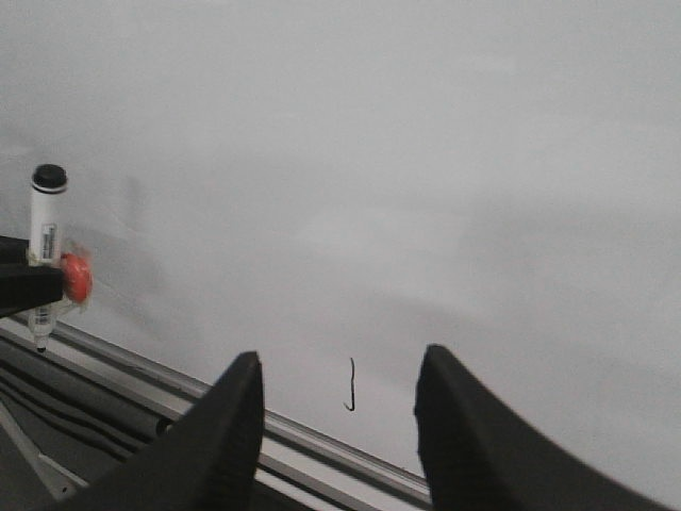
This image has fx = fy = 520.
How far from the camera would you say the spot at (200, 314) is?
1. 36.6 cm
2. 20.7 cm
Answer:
1. 36.6 cm
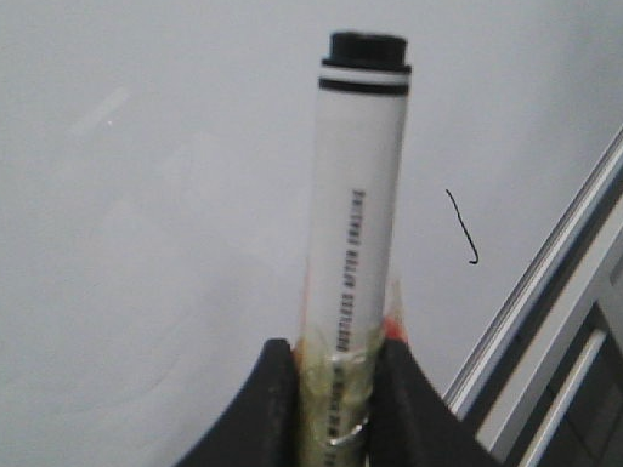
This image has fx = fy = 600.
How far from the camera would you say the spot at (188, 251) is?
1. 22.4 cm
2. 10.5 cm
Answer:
1. 22.4 cm
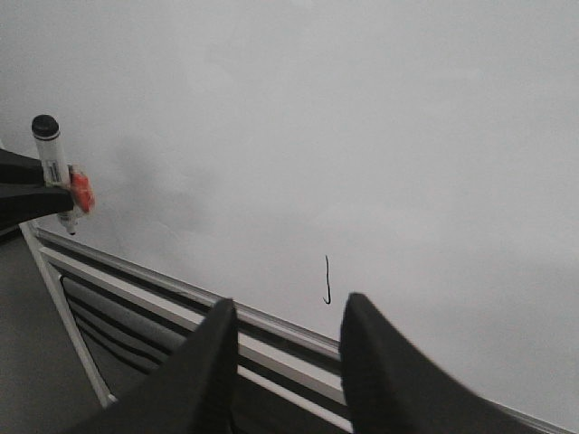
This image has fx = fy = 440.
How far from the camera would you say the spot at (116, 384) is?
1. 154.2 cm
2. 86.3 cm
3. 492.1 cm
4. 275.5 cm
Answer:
2. 86.3 cm
